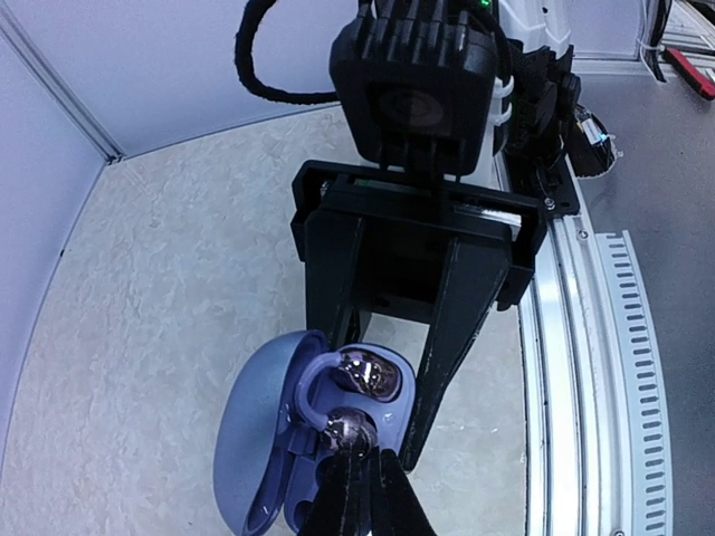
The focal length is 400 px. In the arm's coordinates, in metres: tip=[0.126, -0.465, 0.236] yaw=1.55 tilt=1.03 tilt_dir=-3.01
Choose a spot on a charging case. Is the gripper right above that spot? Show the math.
Charging case: at (272, 460)
Going straight down, the gripper lands at: (363, 463)
Error right in the image ≈ -0.019 m
Error up in the image ≈ 0.000 m
Image right, in the arm's axes = (cos(yaw), sin(yaw)) = (cos(1.55), sin(1.55)) = (0.021, 1.000)
Image up, in the arm's axes = (-sin(yaw), cos(yaw)) = (-1.000, 0.021)
Move = error right · image right + error up · image up = -0.019 · (0.021, 1.000) + 0.000 · (-1.000, 0.021) = (0.000, -0.019) m
Target = tip + move = (0.126, -0.465) + (0.000, -0.019) = (0.126, -0.484) m
Length of the move = √(0.000² + (-0.019)²) = 0.019 m
Lined up (within 0.02 m)? 0.019 < 0.02, so yes
